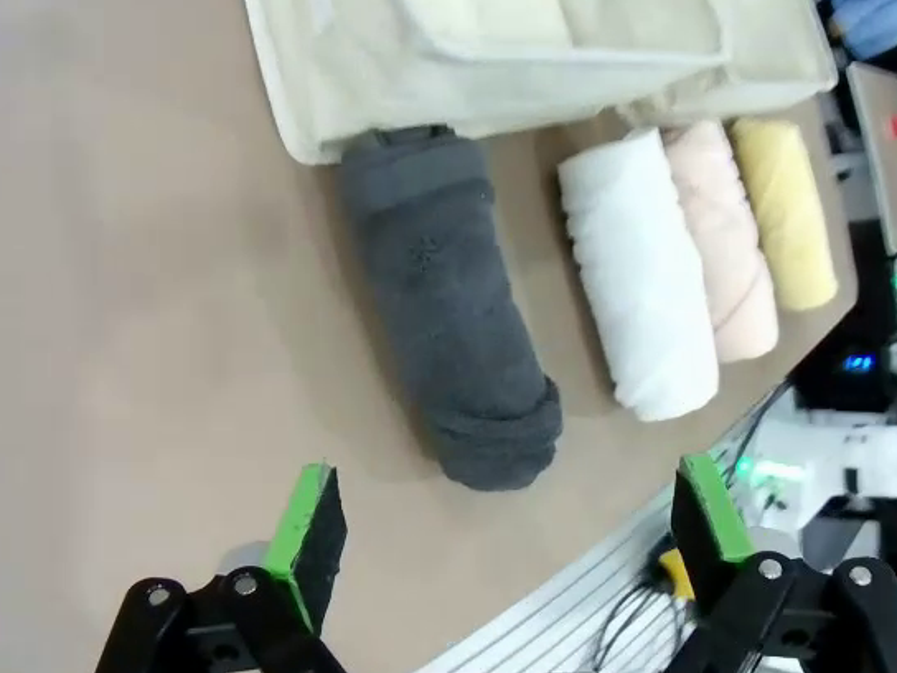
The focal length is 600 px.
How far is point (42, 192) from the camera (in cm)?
22.5
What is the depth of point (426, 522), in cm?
35.1
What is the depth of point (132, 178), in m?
0.256
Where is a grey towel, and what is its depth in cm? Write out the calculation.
Pixel: (450, 309)
Endpoints: (395, 131), (506, 490)
Span in pixels = √((506 − 395)² + (490 − 131)²) = 376 px
True span ≈ 20.2 cm
Depth = focal length × true span ÷ span in pixels = 600 × 20.2 ÷ 376 = 32.2 cm
